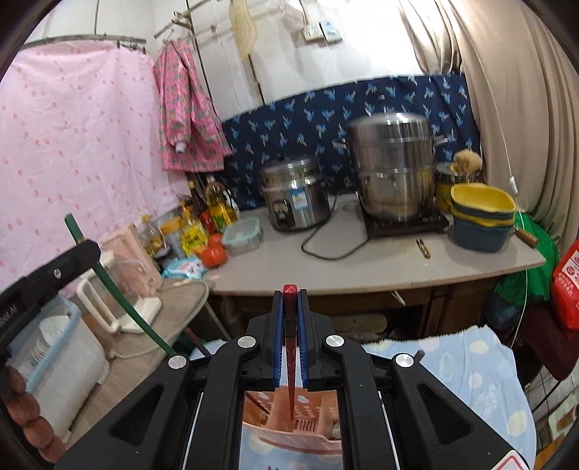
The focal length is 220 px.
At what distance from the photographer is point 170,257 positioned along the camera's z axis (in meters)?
0.825

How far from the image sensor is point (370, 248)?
0.648m

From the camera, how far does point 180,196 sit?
984 millimetres

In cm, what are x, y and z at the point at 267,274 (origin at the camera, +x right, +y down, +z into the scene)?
(-7.1, 9.5, 66.5)

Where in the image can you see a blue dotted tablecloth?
(470, 365)

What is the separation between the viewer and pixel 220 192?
2.968 feet

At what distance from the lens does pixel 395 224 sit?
25.42 inches

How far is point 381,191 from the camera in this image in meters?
0.607

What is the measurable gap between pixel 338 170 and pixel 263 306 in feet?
2.214

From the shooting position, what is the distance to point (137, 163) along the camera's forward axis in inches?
30.74

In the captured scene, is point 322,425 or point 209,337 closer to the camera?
point 322,425

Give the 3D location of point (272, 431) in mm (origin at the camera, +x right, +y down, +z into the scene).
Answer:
(-21, 212, 186)

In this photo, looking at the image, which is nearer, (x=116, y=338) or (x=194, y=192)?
(x=116, y=338)

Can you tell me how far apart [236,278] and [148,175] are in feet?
2.183

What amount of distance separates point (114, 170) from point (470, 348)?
1217mm

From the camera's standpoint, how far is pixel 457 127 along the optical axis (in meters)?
0.634

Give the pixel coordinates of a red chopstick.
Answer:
(291, 365)

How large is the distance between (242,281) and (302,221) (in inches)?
12.16

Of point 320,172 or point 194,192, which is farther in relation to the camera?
point 194,192
